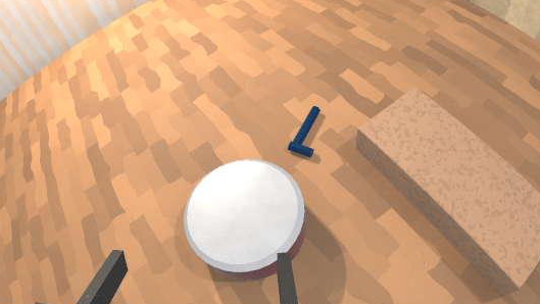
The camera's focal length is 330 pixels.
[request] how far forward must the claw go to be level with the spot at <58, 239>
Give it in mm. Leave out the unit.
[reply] 140
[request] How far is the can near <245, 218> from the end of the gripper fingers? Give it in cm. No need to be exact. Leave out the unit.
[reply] 10
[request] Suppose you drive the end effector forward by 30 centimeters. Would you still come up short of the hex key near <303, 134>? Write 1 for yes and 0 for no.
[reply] 0
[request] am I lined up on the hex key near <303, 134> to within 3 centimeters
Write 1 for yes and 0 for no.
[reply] 0
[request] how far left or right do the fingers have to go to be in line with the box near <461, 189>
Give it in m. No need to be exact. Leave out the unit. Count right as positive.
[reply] 0.16
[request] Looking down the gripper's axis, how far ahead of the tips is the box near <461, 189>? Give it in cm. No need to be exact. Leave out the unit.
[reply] 8
